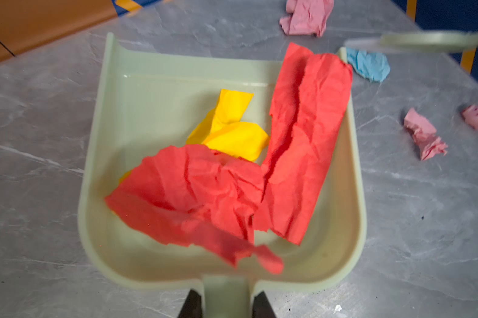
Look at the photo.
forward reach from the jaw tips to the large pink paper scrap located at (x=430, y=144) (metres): 0.24
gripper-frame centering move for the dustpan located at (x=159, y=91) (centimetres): 4 left; 7 up
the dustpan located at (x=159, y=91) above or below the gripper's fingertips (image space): above
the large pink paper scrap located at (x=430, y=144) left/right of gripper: right
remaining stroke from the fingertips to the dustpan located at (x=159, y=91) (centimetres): 7
